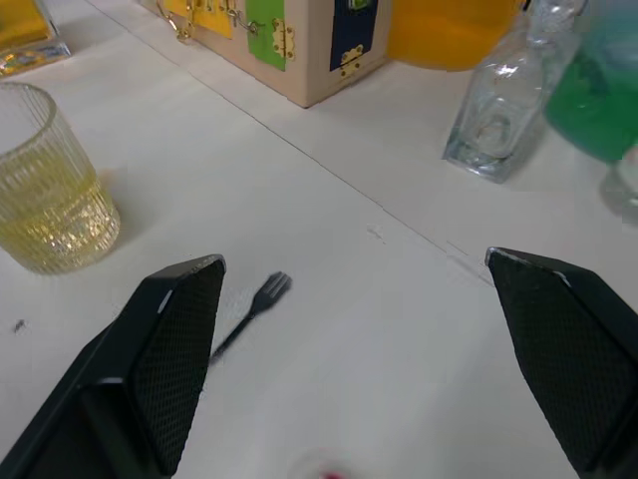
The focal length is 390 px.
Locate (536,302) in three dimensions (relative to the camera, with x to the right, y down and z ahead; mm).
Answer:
(46, 14, 81)

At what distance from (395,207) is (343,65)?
0.518 feet

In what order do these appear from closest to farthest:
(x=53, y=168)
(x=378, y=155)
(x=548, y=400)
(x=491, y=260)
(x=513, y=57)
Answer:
(x=548, y=400), (x=491, y=260), (x=53, y=168), (x=513, y=57), (x=378, y=155)

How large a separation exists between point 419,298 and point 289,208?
11.3 cm

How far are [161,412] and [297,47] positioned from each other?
1.030 ft

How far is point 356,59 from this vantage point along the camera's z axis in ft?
1.224

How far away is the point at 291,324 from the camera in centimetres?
23.4

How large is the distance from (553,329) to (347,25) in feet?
1.083

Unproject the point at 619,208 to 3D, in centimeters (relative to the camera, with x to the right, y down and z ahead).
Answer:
(22.2, -2.2, 28.2)

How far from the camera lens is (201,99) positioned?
1.201 ft

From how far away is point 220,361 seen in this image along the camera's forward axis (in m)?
0.218

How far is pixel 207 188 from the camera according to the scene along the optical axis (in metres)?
0.298

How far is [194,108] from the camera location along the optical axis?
0.358m

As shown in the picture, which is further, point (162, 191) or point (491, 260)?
point (162, 191)

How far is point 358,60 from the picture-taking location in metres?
0.377

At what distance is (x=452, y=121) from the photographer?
0.355 metres

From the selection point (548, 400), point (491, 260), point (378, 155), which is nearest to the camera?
point (548, 400)

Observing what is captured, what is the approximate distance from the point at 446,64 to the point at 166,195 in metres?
0.309

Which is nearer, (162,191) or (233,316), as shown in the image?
(233,316)

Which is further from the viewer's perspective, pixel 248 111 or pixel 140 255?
pixel 248 111

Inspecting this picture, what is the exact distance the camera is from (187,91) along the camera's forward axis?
1.227 feet

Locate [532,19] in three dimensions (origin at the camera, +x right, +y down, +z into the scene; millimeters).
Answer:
(139, -140, 248)

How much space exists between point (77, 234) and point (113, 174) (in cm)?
7.9
